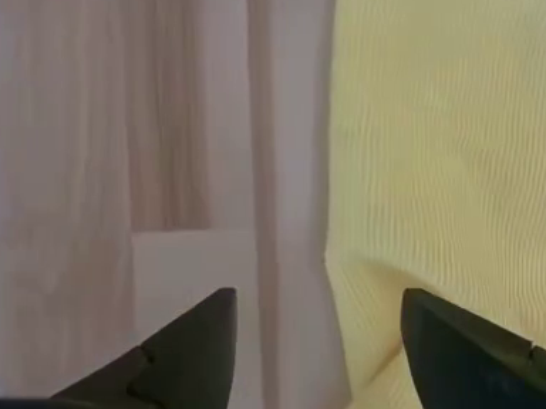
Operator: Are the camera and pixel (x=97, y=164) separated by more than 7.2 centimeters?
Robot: yes
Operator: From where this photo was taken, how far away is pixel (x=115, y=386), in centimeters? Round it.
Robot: about 6 centimeters
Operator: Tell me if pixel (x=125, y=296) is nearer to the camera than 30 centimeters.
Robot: yes
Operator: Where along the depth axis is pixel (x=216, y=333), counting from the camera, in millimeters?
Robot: about 81 millimeters
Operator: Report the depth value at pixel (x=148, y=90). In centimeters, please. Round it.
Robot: about 16 centimeters
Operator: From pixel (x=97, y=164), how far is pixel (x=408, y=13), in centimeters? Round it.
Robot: about 13 centimeters
